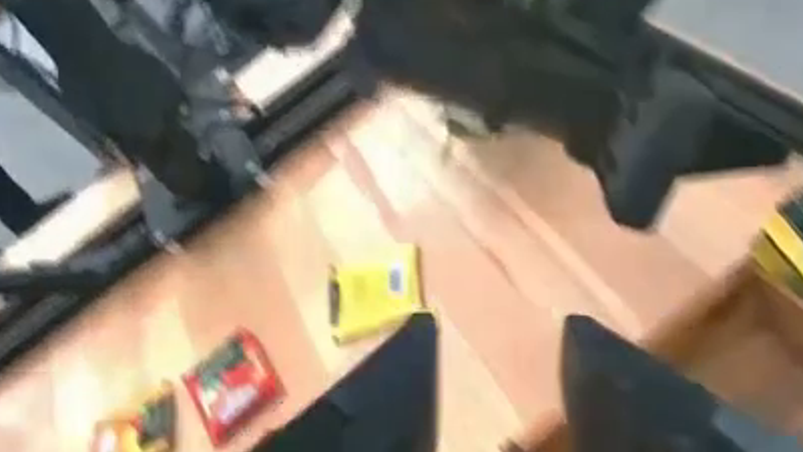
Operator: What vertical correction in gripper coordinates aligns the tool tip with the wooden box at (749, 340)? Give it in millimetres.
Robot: 115 mm down
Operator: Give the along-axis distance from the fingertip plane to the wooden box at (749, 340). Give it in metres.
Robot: 0.217 m
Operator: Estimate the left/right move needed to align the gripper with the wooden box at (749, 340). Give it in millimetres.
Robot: 157 mm to the right
